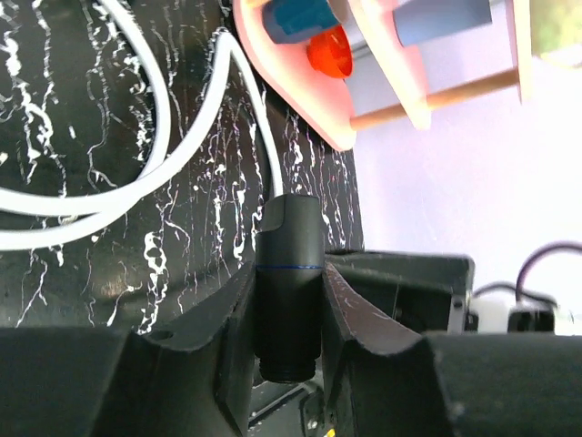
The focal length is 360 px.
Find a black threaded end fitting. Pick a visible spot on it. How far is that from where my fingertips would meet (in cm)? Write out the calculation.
Where the fingertips would meet: at (287, 268), depth ~ 14.9 cm
Black threaded end fitting: at (287, 372), depth ~ 11.5 cm
Ahead = object depth - fingertip depth = 11.5 - 14.9 = -3.4 cm
Right of the fingertips ~ 0.0 cm
Down from the fingertips ~ 3.0 cm
Total distance = sqrt(ahead**2 + right**2 + down**2) = sqrt((-3.4)**2 + 0.0**2 + 3.0**2) = 4.5 cm
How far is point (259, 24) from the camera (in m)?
0.53
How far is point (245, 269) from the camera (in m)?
0.13
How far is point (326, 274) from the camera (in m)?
0.13
